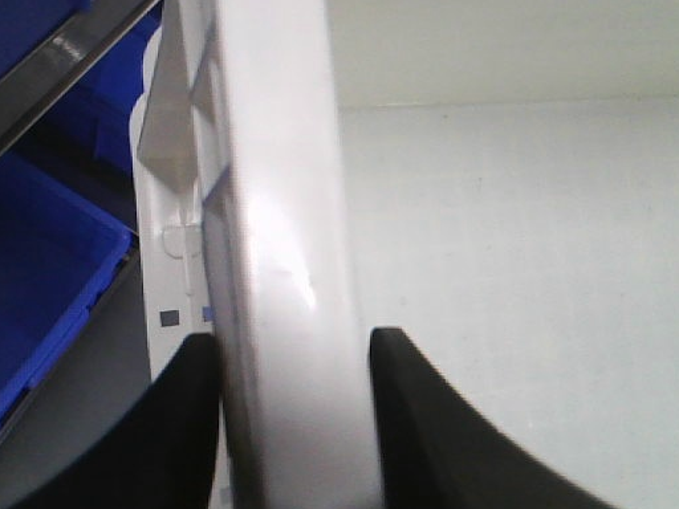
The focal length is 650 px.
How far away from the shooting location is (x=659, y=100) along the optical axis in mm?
373

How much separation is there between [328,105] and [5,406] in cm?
74.9

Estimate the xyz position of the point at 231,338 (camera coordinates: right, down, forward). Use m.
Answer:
(-0.016, 0.012, 0.096)

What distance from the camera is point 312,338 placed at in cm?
8.2

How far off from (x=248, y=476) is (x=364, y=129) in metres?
0.267

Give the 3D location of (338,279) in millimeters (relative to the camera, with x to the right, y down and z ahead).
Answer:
(0, 3, 86)

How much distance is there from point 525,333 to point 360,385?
268 millimetres

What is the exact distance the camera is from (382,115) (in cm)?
32.8

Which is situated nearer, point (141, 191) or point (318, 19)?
point (318, 19)

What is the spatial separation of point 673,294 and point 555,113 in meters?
0.113

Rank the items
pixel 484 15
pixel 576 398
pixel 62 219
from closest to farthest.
1. pixel 484 15
2. pixel 576 398
3. pixel 62 219

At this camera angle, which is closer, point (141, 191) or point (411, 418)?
point (411, 418)

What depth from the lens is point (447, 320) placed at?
32.4 cm

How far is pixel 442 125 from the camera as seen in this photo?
335 mm

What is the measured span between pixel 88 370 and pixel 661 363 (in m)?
0.878

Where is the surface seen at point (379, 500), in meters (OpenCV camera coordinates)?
(0.004, 0.025, 0.070)

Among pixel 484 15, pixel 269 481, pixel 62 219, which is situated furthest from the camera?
pixel 62 219

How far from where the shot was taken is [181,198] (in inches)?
11.69

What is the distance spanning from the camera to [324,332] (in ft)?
0.269

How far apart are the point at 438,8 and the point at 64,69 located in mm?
388

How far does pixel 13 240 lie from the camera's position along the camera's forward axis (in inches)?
38.18

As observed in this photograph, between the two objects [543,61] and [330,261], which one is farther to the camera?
[543,61]

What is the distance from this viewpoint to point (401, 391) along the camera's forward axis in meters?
0.091
